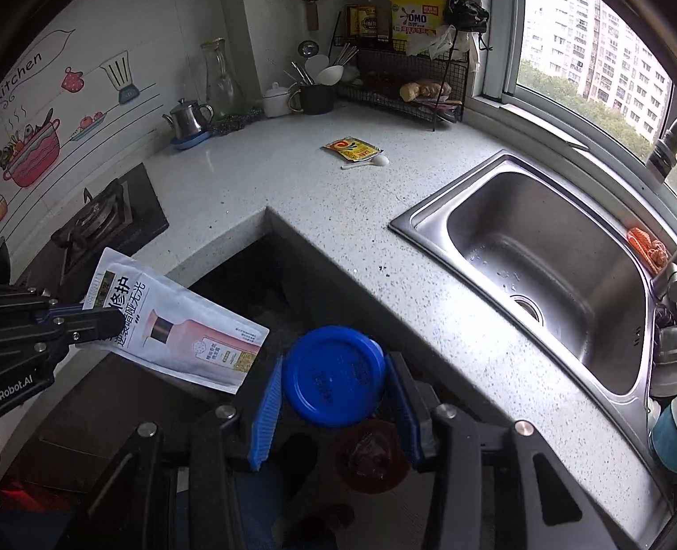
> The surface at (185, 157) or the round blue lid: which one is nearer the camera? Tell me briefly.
Going with the round blue lid.
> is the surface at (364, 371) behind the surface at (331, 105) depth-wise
No.
